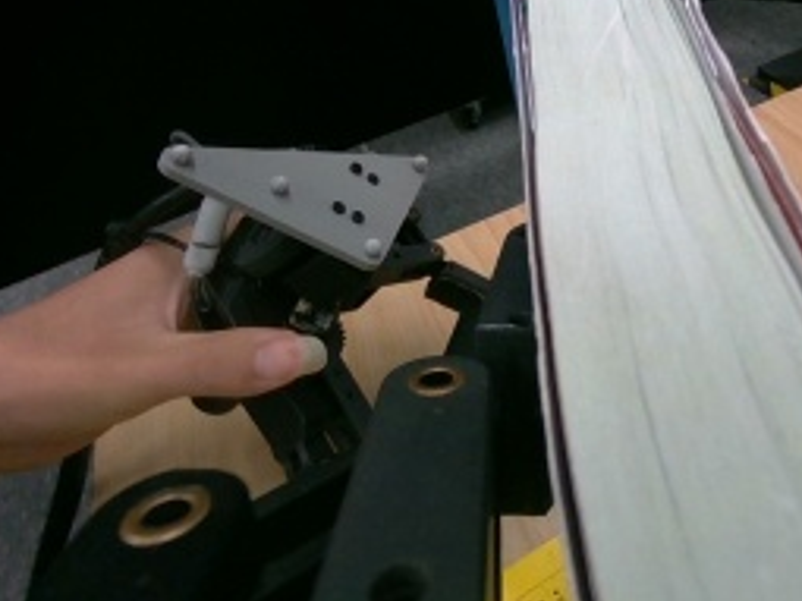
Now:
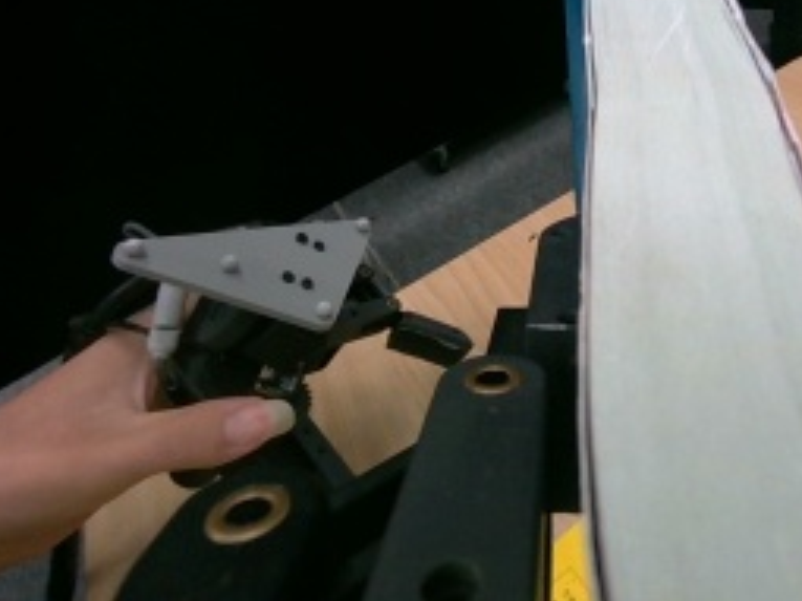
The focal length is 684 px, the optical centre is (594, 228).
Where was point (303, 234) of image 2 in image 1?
[357, 164]
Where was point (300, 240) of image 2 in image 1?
[354, 170]
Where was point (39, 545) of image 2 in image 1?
[52, 454]
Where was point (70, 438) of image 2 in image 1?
[100, 345]
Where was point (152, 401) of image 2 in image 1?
[183, 320]
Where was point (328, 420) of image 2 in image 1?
[356, 364]
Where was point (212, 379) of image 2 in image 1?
[246, 305]
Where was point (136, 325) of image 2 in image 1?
[174, 239]
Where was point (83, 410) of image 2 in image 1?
[115, 318]
